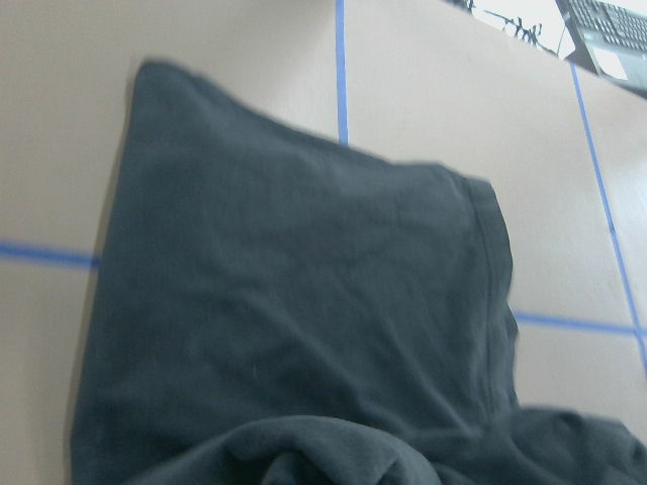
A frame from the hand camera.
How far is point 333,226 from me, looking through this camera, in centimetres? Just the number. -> 39.3
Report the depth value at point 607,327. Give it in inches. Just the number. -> 21.0
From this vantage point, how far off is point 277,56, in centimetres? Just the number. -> 44.1
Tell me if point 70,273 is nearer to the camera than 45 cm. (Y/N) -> Y
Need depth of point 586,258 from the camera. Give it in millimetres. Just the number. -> 559
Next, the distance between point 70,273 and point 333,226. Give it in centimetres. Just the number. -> 19.6
